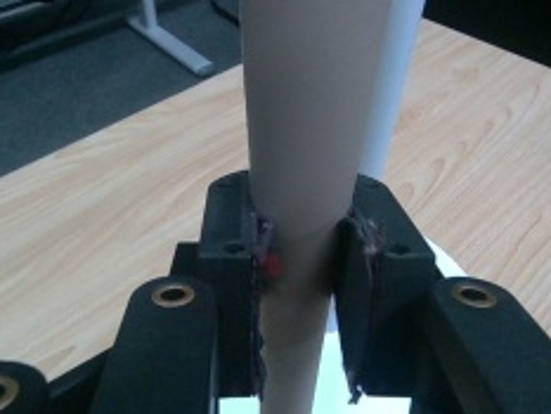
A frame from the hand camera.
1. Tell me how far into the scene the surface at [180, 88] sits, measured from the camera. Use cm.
154.2 cm.
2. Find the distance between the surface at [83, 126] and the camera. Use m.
Around 1.403 m.
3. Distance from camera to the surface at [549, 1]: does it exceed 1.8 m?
no
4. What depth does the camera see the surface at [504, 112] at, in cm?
That's 52.7 cm.
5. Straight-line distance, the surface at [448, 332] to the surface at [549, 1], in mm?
~1090 mm
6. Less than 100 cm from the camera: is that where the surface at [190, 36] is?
no
